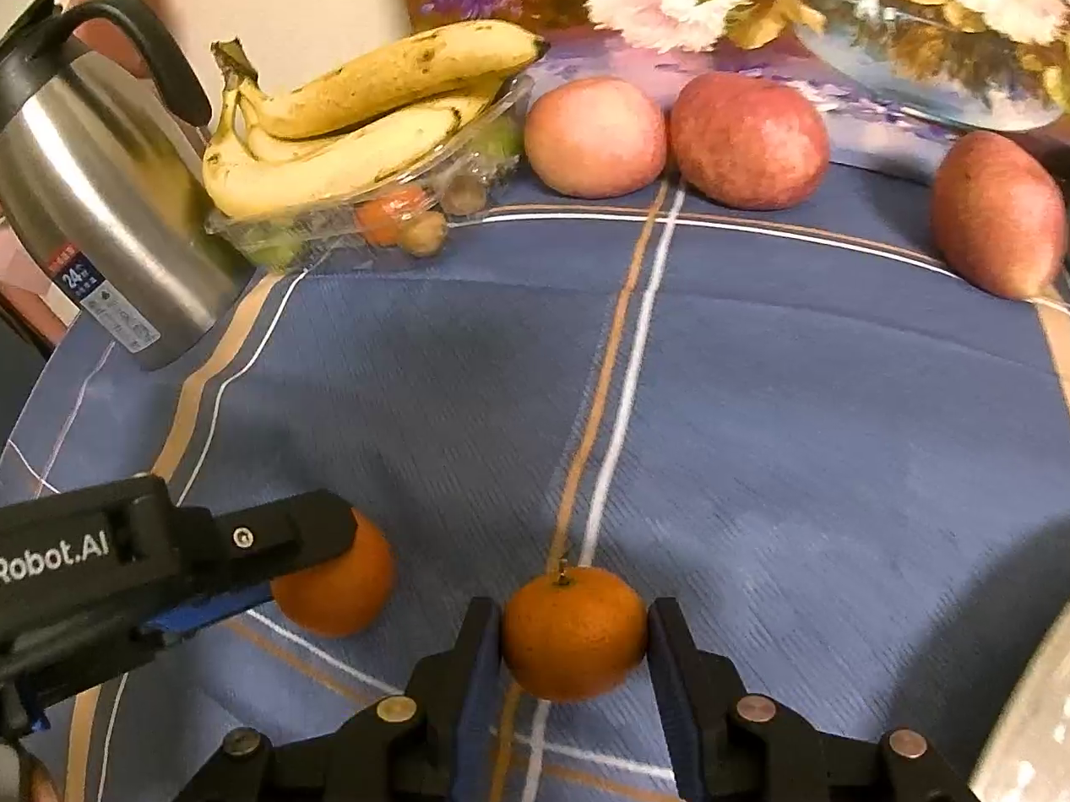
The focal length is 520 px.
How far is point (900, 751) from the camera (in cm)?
6.2
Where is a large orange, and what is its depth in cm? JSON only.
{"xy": [573, 629], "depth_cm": 10.9}
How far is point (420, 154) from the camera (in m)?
0.20
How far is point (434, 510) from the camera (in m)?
0.17
